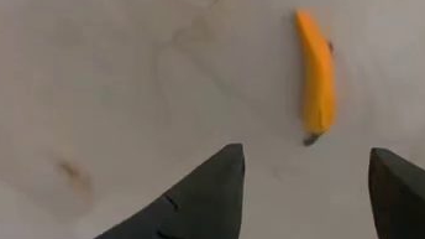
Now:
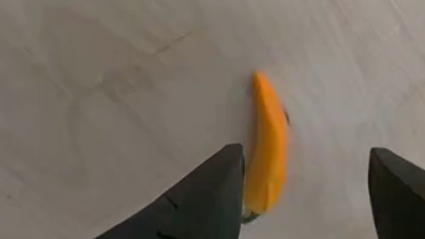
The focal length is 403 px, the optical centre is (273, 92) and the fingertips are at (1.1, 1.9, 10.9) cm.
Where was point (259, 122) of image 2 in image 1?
[305, 54]
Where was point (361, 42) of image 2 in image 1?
out of view
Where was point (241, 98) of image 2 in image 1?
[287, 34]
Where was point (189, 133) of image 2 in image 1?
[248, 70]
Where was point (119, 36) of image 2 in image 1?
out of view
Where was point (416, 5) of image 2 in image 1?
out of view
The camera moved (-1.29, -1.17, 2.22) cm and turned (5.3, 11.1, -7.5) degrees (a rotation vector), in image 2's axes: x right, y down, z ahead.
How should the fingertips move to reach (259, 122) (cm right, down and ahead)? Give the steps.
In image 1: (305, 54)
Lens distortion: small
Corrected for the turn = (305, 54) rotated by (-5.3, -11.1, 7.5) degrees = (229, 91)
Disparity in y = 91 - 122 = -31 px
Pixels from centre = 91 - 92 = -1 px
Depth = (focal length * move down - pixels from centre * move ahead) / disparity = (403 * (-1.17) - (-1) * 2.22) / (-31) = (-471.51 - (-2.22)) / (-31) = -469.29 / (-31) = 15.1 cm
Right of the camera = (x - centre x) * depth / focal length = (259 - 273) * 15.1 / 403 = -0.5 cm
Down from the camera = (y - centre y) * depth / focal length = (122 - 92) * 15.1 / 403 = 1.1 cm
From the fingertips = (right, down, depth) - fingertips = (-0.5, 1.1, 15.1) - (1.1, 1.9, 10.9) = (-1.6, -0.8, 4.2) cm
Between the fingers? no
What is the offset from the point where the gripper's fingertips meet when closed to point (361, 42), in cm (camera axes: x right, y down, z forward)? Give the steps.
In image 1: out of view, so can't triangulate
Depth by eye ~ 14.9 cm
Right of the camera = (x - centre x) * depth / focal length = (361 - 273) * 14.9 / 403 = 3.3 cm
Down from the camera = (y - centre y) * depth / focal length = (42 - 92) * 14.9 / 403 = -1.8 cm
From the fingertips = (right, down, depth) - fingertips = (3.3, -1.8, 14.9) - (1.1, 1.9, 10.9) = (2.2, -3.7, 4.0) cm
Between the fingers? no
